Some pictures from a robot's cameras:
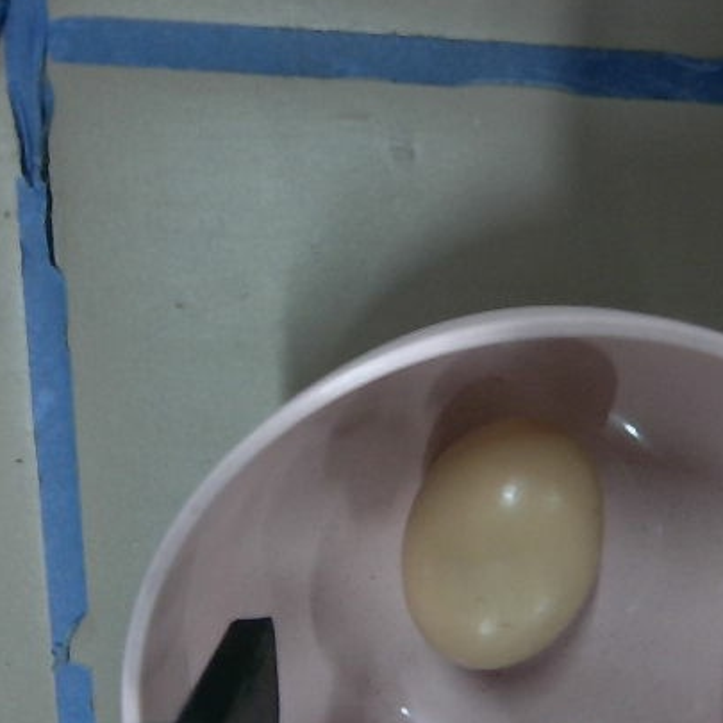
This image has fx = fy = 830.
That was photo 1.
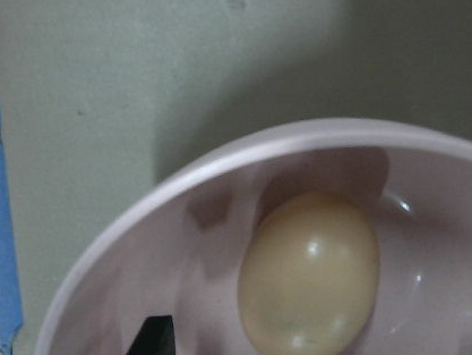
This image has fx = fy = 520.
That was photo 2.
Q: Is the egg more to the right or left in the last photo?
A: right
